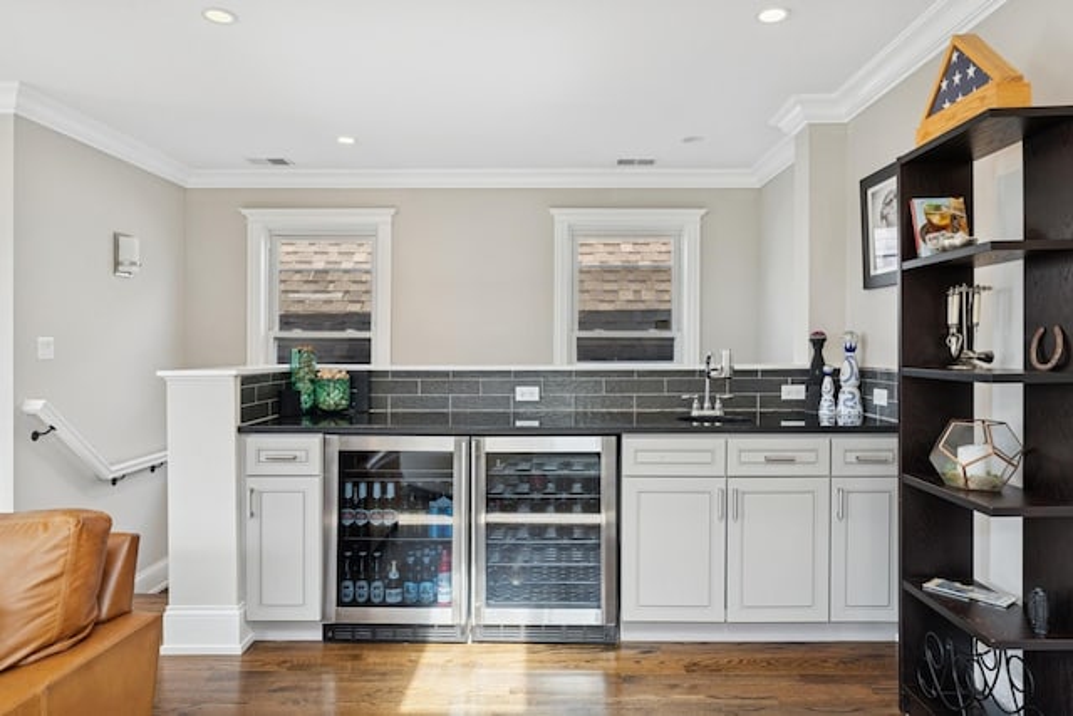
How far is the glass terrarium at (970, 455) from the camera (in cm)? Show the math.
Edge pixels: (929, 454), (1023, 454)
Physical span ≈ 28.3 cm
Apparent span = 1023 - 929 = 94 px
Focal length ≈ 720 px
Distance = focal length * physical span / apparent span = 720 * 28.3 / 94 = 216.8 cm
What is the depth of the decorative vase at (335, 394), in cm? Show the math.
Edge pixels: (314, 393), (351, 393)
Physical span ≈ 18.8 cm
Apparent span = 351 - 314 = 37 px
Distance = focal length * physical span / apparent span = 720 * 18.8 / 37 = 365.8 cm
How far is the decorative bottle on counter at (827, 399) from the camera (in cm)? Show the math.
Edge pixels: (828, 365), (826, 426)
Physical span ≈ 29.5 cm
Apparent span = sqrt((828 - 826)^2 + (426 - 365)^2) = 61 px
Distance = focal length * physical span / apparent span = 720 * 29.5 / 61 = 348.2 cm
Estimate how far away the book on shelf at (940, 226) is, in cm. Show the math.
Edge pixels: (912, 226), (969, 226)
Physical span ≈ 18.2 cm
Apparent span = 969 - 912 = 57 px
Distance = focal length * physical span / apparent span = 720 * 18.2 / 57 = 229.9 cm
